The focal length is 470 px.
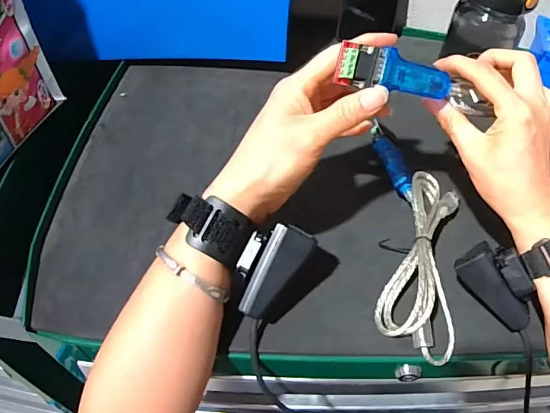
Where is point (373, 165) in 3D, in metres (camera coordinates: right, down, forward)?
(0.097, -0.041, 0.456)

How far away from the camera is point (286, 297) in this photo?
34.4 cm

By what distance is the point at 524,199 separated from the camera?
0.971 ft

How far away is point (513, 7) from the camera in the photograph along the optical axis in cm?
44.2

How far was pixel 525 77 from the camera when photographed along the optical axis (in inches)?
11.82

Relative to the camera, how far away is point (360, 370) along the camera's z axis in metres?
0.343

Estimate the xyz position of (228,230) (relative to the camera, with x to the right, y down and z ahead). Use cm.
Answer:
(-3.1, 1.5, 30.6)

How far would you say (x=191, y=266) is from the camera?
30.5 cm

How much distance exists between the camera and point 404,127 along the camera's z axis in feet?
1.628

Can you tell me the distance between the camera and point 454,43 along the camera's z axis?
50.8cm

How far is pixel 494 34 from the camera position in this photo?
1.539ft

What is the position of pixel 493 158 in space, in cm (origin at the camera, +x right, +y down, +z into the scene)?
(15.3, -3.6, 30.5)
